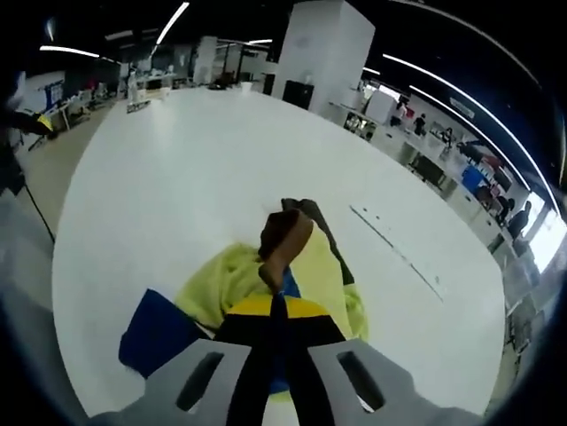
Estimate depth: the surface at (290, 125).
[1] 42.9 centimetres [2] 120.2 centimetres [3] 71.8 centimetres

[3]

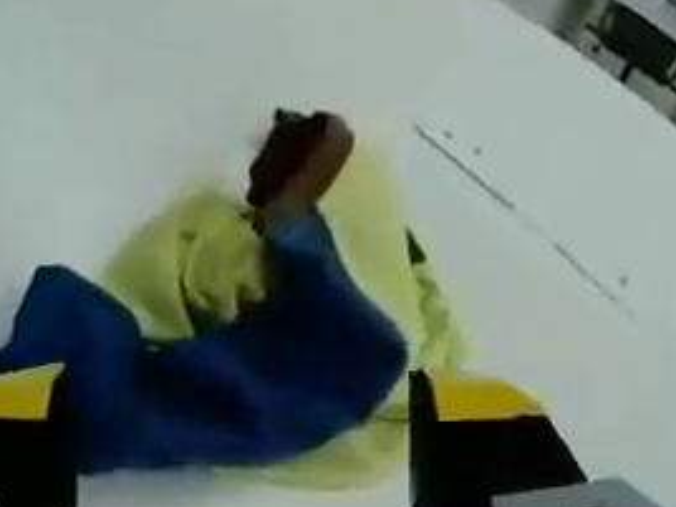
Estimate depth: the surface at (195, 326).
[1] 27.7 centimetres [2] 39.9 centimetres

[1]

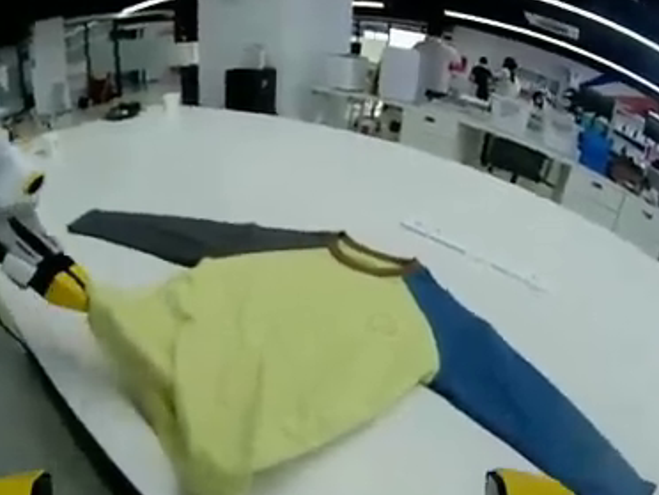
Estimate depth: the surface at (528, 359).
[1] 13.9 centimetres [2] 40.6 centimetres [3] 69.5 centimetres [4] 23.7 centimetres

[2]

